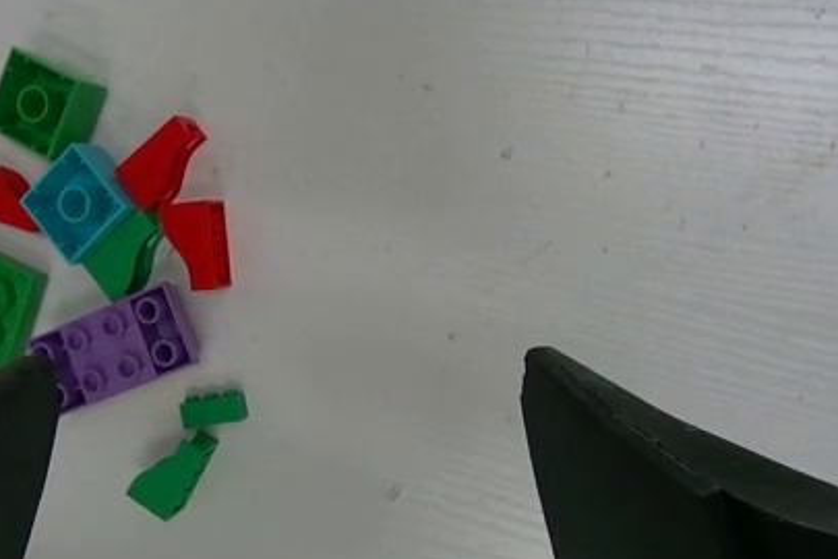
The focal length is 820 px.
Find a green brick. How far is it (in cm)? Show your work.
Location: (48, 110)
Edges: (27, 146), (61, 70)
Size in pixels = sqrt((61 - 27)^2 + (146 - 70)^2) = 83 px
True size ≈ 3.1 cm
Depth = focal length * true size / size in pixels = 820 * 3.1 / 83 = 30.6 cm
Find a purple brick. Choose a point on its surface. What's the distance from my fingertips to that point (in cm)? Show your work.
Where the fingertips would meet: pixel (287, 368), depth ≈ 14.9 cm
Purple brick: pixel (116, 348), depth ≈ 29.7 cm
Ahead = object depth - fingertip depth = 29.7 - 14.9 = 14.8 cm
Right of the fingertips ≈ -6.7 cm
Down from the fingertips ≈ 1.2 cm
Total distance = sqrt(ahead^2 + right^2 + down^2) = sqrt(14.8^2 + (-6.7)^2 + 1.2^2) = 16.3 cm
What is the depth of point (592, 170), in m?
0.264
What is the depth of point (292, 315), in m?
0.296
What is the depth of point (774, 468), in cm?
8.8
